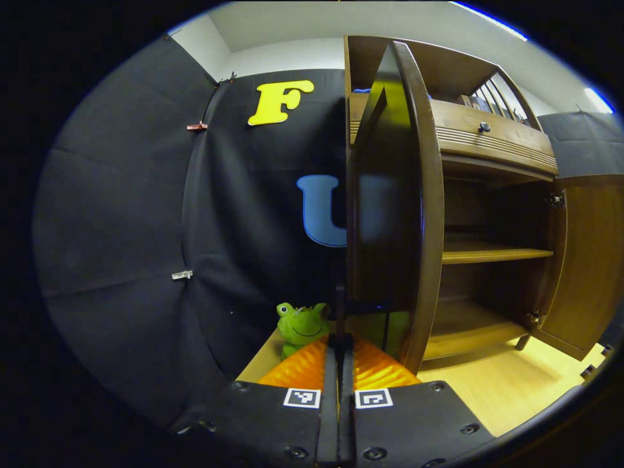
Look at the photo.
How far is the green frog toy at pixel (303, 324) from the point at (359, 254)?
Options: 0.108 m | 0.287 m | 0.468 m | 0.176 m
0.287 m
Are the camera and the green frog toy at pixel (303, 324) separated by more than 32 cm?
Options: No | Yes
Yes
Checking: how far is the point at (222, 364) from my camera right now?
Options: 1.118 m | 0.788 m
0.788 m
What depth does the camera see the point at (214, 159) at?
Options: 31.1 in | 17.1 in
31.1 in
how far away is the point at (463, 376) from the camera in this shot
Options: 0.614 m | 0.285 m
0.285 m
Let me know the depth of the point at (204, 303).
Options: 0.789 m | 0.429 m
0.789 m
